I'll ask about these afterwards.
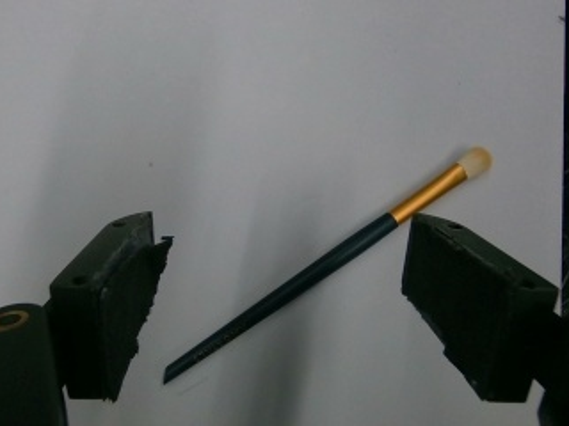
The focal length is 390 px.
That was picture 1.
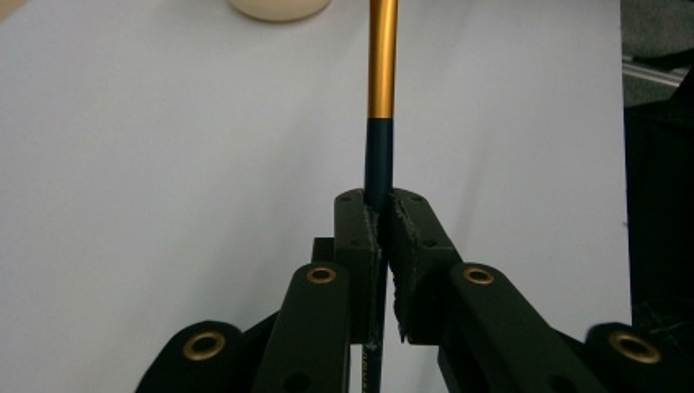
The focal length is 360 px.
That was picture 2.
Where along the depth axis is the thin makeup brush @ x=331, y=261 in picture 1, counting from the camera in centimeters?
15.7

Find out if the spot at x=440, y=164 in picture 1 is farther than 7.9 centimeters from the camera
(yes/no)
Yes

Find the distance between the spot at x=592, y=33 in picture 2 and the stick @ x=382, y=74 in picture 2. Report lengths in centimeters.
31.9

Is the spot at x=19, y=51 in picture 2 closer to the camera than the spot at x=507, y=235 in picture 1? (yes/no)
No

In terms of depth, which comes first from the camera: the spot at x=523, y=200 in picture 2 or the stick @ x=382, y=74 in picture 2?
stick @ x=382, y=74 in picture 2

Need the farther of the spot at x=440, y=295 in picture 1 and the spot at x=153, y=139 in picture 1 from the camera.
spot at x=153, y=139 in picture 1

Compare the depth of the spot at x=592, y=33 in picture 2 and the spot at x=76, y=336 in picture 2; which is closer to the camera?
spot at x=76, y=336 in picture 2

